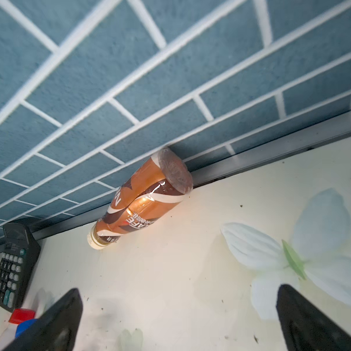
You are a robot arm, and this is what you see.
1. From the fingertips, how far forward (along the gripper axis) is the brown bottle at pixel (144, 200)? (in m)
The brown bottle at pixel (144, 200) lies ahead of the gripper tips, along the gripper axis, by 0.119 m.
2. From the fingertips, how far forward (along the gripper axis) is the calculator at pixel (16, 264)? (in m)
The calculator at pixel (16, 264) lies ahead of the gripper tips, along the gripper axis, by 0.219 m.
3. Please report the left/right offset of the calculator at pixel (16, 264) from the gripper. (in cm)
To be in line with the calculator at pixel (16, 264), the fingertips should slide 31.1 cm to the left.
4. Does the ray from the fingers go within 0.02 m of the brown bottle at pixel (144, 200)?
Nope
